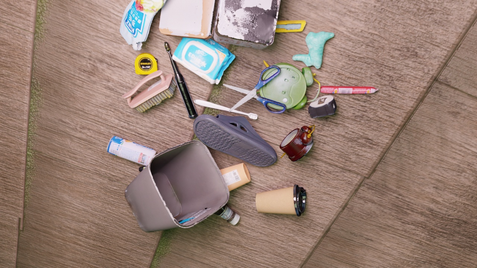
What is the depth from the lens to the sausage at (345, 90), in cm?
88.0
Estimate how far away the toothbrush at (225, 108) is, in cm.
93.5
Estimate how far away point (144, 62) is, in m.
0.875
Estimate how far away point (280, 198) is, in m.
0.977
